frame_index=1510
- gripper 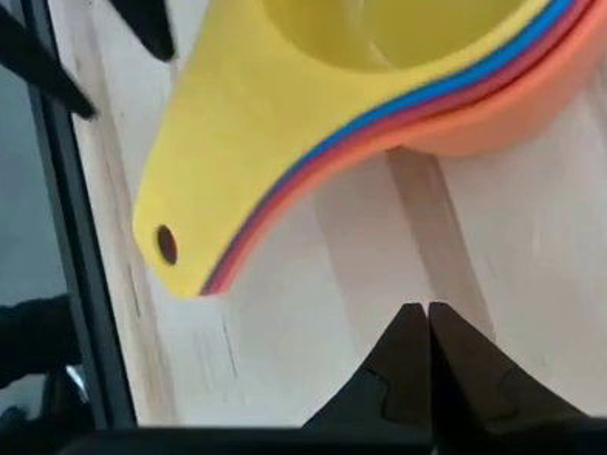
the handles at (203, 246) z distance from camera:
11.6cm.
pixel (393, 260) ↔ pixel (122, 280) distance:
10.9cm.
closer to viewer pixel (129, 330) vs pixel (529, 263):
Pixel (529, 263).
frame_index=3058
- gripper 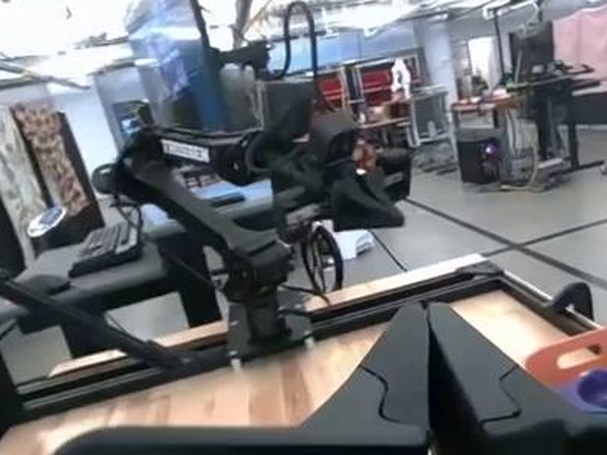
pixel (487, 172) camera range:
483.2cm.
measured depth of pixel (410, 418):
5.9cm.
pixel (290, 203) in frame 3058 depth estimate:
56.2cm.
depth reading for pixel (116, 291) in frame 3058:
106.8cm.
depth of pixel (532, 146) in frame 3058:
460.4cm.
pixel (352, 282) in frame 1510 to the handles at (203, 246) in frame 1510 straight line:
5.4cm.
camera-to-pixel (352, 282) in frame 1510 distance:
15.3cm.
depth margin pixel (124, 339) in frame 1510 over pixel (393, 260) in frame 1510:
5.1cm.
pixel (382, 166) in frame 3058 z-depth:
60.2cm.
